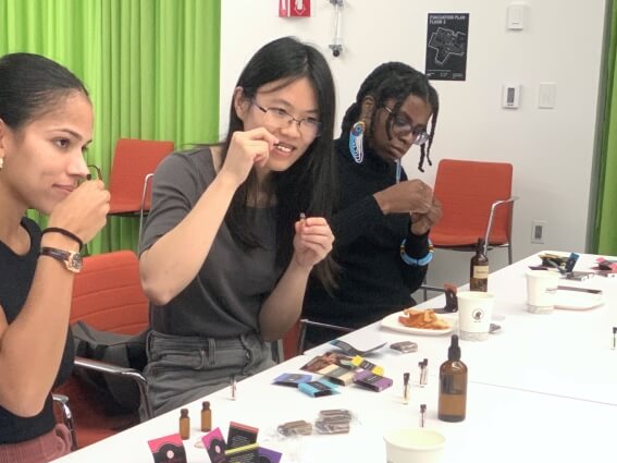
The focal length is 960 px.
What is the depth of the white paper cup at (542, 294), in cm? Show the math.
Edges: (542, 270), (542, 313)
Physical size ≈ 11.5 cm
Size in the image = 313 - 270 = 43 px
Depth = focal length × physical size / size in the image = 960 × 11.5 / 43 = 256.7 cm
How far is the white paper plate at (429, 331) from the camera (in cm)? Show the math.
Edges: (381, 320), (454, 325)
Physical size ≈ 17.9 cm
Size in the image = √((454 - 381)² + (325 - 320)²) = 73 px
Depth = focal length × physical size / size in the image = 960 × 17.9 / 73 = 235.4 cm
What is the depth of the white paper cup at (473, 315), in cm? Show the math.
Edges: (475, 291), (475, 340)
Physical size ≈ 11.4 cm
Size in the image = 340 - 291 = 49 px
Depth = focal length × physical size / size in the image = 960 × 11.4 / 49 = 223.3 cm
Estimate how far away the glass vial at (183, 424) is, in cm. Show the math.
Edges: (184, 408), (184, 440)
Physical size ≈ 5.3 cm
Size in the image = 440 - 408 = 32 px
Depth = focal length × physical size / size in the image = 960 × 5.3 / 32 = 159.0 cm
